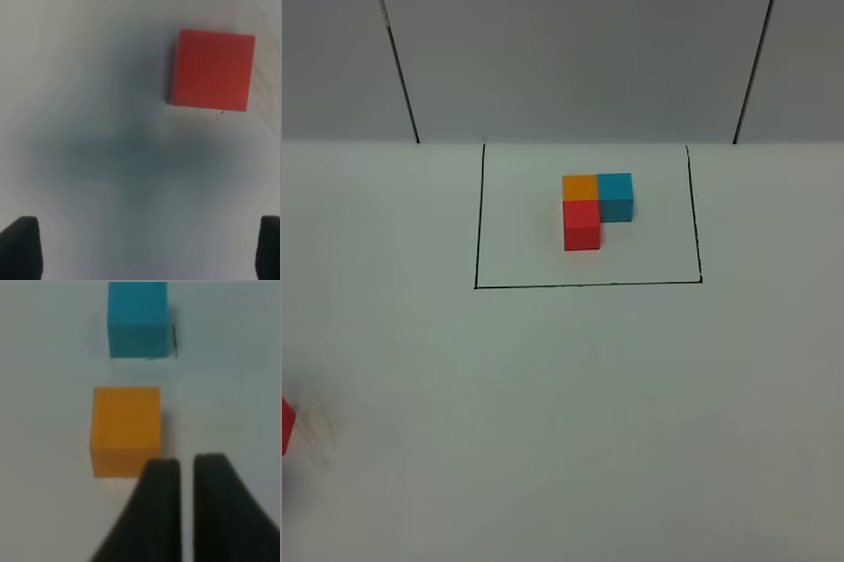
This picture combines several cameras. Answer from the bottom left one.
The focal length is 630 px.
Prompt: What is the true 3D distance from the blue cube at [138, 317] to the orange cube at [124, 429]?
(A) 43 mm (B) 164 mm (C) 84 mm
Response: (C) 84 mm

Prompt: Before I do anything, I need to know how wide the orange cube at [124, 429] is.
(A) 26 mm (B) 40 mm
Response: (B) 40 mm

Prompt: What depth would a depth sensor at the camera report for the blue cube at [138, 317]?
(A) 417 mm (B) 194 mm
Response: (A) 417 mm

